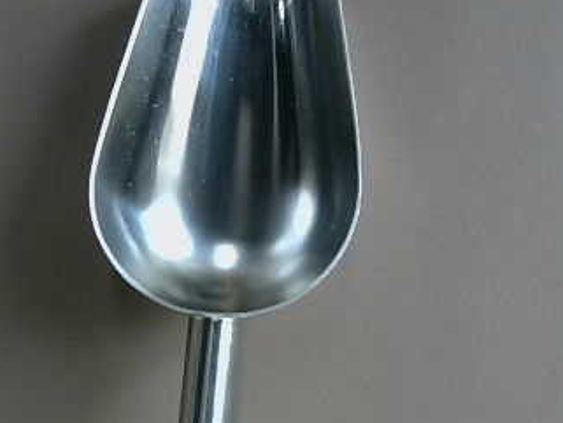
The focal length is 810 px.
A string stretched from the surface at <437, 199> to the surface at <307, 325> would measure 3 inches.
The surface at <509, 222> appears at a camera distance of 13 inches.
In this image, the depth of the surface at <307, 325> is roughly 13 inches.
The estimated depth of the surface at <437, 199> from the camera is 13 inches.
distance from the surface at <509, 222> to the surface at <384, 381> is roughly 3 inches
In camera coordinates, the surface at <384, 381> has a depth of 13 inches.
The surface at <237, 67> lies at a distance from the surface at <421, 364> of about 5 inches.
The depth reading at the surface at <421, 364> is 13 inches.
